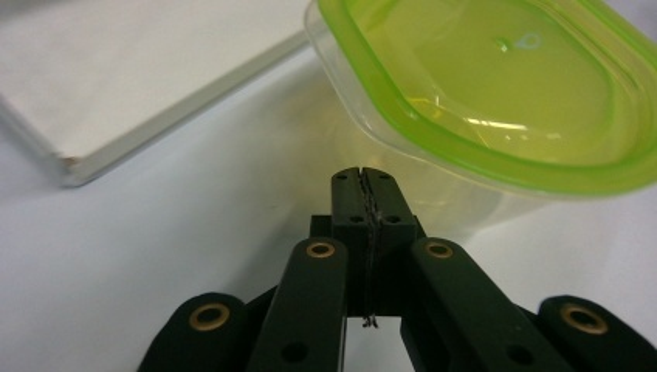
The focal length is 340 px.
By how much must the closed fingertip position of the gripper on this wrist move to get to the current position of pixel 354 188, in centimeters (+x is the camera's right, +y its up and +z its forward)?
(-0.2, 0.7, -1.7)

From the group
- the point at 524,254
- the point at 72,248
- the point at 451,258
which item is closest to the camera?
the point at 451,258

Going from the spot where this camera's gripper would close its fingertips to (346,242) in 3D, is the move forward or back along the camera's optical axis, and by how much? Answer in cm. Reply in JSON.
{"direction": "back", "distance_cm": 3.4}

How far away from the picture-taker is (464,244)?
120 mm

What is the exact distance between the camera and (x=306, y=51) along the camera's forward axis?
6.80 inches

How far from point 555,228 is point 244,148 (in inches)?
5.24

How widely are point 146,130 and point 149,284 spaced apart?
56 mm

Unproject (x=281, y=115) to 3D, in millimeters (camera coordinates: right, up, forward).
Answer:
(-21, 31, 149)

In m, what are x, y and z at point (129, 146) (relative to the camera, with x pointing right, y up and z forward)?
(-0.073, 0.015, 0.122)

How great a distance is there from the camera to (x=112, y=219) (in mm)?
113

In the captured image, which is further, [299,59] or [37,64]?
[299,59]

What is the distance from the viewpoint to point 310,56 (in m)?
0.171

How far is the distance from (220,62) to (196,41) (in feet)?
0.054

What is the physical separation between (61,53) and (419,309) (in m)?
0.156

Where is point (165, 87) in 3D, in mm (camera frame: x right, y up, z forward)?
(-63, 38, 129)

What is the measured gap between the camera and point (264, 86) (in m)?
0.156

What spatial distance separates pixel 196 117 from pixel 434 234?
0.106 m

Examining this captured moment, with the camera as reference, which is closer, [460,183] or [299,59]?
[460,183]

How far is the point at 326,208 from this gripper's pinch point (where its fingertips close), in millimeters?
18

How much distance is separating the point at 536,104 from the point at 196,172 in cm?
17.2

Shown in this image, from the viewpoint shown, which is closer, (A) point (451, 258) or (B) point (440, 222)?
(A) point (451, 258)

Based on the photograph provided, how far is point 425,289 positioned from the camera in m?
0.065

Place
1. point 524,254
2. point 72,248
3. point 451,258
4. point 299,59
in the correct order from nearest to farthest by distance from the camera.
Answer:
point 451,258, point 72,248, point 524,254, point 299,59

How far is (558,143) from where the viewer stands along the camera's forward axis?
0.542 ft

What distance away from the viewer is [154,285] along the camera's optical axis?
0.344 ft

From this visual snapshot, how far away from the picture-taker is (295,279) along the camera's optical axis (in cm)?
6.4

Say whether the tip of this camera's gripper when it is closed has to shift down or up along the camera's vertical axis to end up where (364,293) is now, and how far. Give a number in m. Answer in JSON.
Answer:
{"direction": "down", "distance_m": 0.019}
